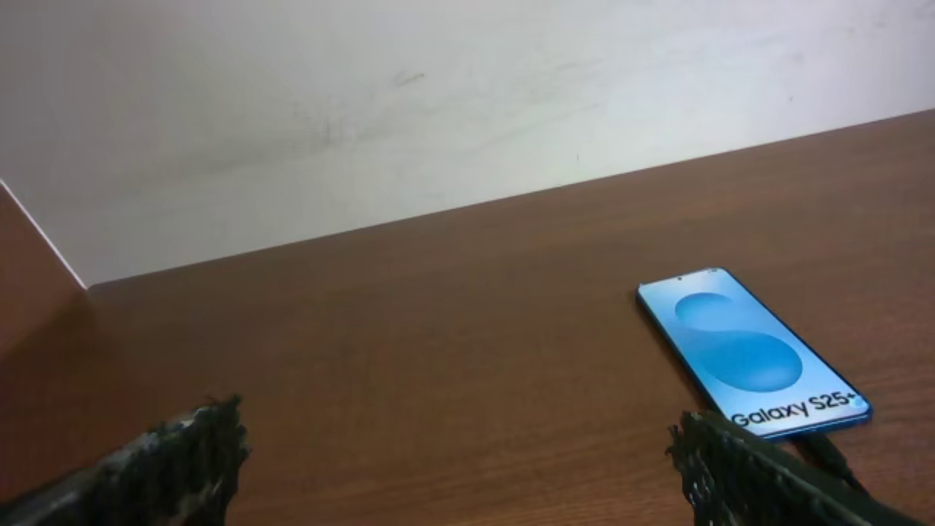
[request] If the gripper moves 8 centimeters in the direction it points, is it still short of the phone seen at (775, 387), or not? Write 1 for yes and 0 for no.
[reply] 1
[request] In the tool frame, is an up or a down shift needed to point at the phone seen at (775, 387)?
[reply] down
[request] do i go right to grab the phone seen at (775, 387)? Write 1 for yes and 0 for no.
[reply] 1
